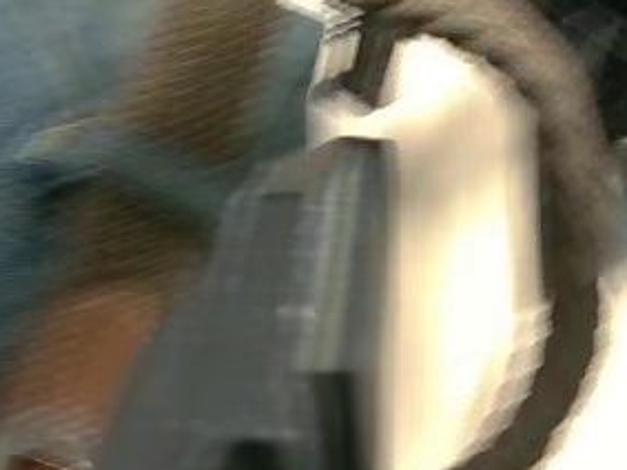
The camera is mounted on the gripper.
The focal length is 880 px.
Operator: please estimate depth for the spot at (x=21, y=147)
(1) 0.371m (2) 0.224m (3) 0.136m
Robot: 2
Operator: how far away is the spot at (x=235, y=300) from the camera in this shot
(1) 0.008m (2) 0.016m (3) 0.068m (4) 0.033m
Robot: 3
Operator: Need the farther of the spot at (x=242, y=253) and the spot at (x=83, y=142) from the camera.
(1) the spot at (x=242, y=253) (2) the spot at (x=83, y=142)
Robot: 2
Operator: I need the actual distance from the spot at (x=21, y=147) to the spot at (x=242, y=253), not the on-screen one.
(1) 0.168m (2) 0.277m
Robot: 1
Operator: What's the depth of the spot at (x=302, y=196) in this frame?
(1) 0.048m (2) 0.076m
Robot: 2
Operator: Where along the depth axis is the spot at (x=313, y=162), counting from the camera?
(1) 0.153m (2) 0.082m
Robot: 2
